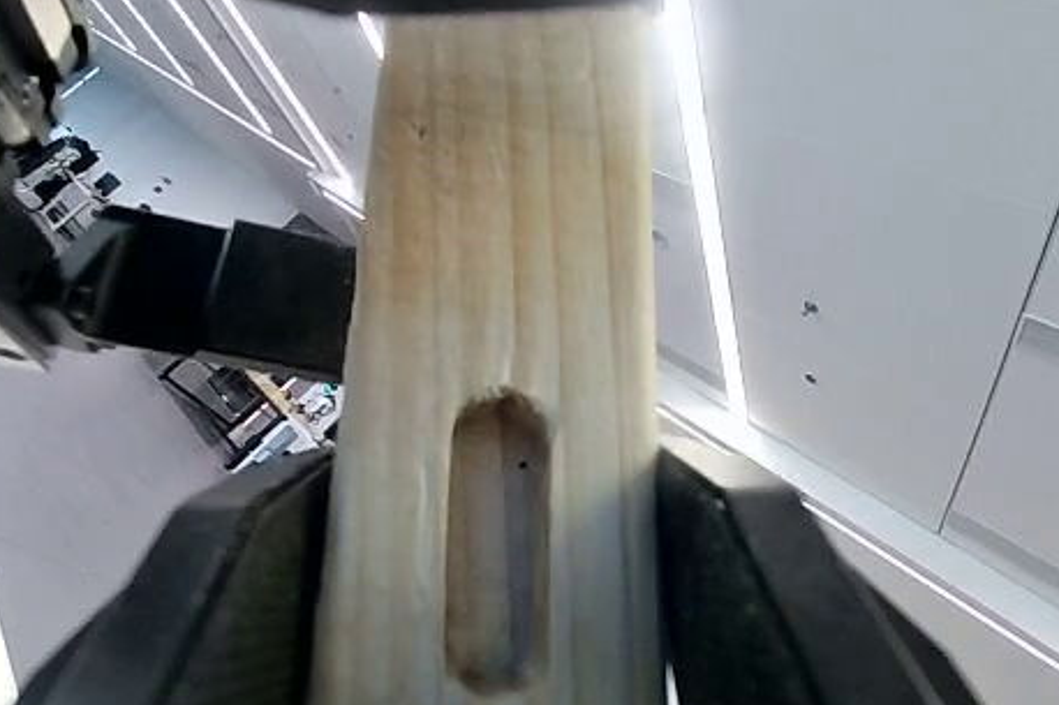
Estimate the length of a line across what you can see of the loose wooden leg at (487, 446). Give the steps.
True span: about 3.7 cm
Opposite edges: (341, 446), (650, 446)
Span in pixels = 650 - 341 = 309 px
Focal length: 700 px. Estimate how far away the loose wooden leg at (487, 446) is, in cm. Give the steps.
Depth = focal length * true span / span in pixels = 700 * 3.7 / 309 = 8.4 cm
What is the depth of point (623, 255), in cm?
9.2
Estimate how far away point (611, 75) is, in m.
0.10
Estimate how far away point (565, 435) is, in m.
0.08
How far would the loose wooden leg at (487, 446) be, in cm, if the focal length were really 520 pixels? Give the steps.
Depth = focal length * true span / span in pixels = 520 * 3.7 / 309 = 6.2 cm
